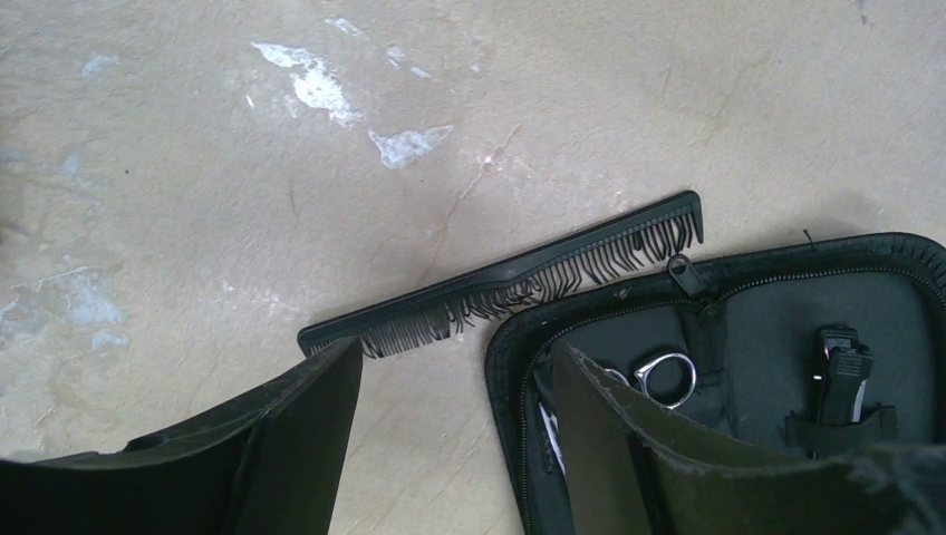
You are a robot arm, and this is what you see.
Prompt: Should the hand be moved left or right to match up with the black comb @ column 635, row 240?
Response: right

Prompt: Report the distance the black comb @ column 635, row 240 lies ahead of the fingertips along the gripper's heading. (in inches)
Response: 2.4 in

